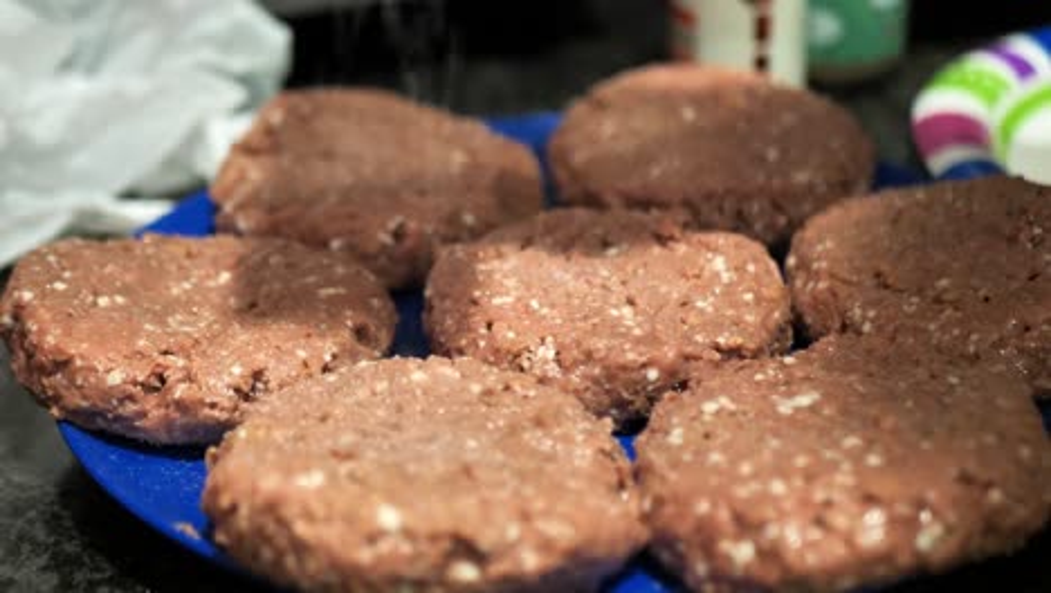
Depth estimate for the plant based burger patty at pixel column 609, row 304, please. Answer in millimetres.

Maybe 534mm.

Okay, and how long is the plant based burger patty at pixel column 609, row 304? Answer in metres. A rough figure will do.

0.09m end to end.

